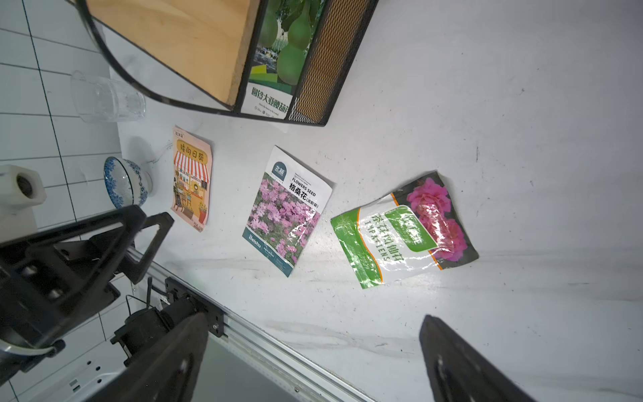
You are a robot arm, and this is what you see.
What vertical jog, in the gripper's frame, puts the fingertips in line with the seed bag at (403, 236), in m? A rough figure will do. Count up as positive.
-0.07

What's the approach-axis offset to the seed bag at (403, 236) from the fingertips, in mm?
170

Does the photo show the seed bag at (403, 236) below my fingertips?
no

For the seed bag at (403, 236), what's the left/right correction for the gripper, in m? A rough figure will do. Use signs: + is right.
0.11

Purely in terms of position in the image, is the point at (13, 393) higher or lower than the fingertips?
lower

